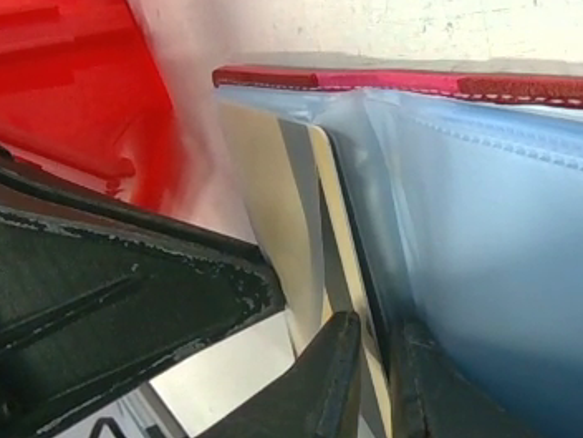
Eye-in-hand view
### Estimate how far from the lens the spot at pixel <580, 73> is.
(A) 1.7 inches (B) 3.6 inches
B

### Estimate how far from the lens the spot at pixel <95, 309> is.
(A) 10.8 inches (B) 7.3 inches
B

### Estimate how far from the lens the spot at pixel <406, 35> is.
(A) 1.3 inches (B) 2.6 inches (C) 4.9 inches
C

